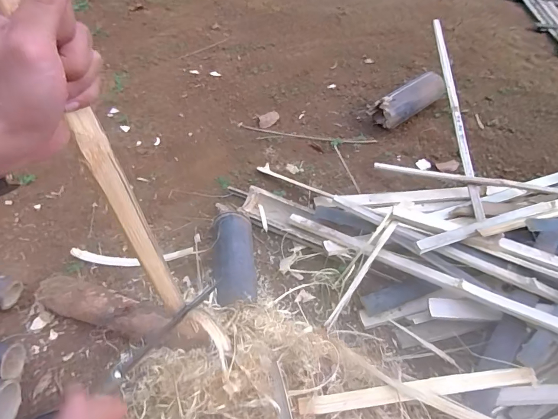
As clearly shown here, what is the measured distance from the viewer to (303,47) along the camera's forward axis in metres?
1.57

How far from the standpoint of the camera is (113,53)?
54.07 inches

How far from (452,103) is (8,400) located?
1266 millimetres

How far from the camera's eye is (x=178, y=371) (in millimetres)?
643

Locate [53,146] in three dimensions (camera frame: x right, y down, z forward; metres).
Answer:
(-0.160, -0.044, 0.260)

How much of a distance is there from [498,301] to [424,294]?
0.471 feet

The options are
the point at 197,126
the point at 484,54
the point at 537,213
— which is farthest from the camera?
the point at 484,54

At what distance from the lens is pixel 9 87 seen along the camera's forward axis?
21.3 centimetres

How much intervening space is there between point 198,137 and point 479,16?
5.707 ft

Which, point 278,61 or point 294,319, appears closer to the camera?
point 294,319

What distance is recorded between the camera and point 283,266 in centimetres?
86.8

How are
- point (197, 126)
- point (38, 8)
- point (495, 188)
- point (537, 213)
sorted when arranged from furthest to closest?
1. point (197, 126)
2. point (495, 188)
3. point (537, 213)
4. point (38, 8)

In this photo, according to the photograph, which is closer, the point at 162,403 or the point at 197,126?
the point at 162,403

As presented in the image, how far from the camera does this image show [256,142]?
1159 millimetres

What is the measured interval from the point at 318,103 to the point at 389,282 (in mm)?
752

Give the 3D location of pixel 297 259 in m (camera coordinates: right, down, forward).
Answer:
(0.043, 0.119, 0.878)

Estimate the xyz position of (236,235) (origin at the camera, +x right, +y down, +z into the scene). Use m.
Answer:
(-0.097, 0.060, 0.843)

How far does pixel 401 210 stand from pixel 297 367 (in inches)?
16.98

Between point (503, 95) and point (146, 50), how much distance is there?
1.43 metres

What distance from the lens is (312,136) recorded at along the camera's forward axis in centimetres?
122.3

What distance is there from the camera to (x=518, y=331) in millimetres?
738

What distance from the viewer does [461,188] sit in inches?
42.48
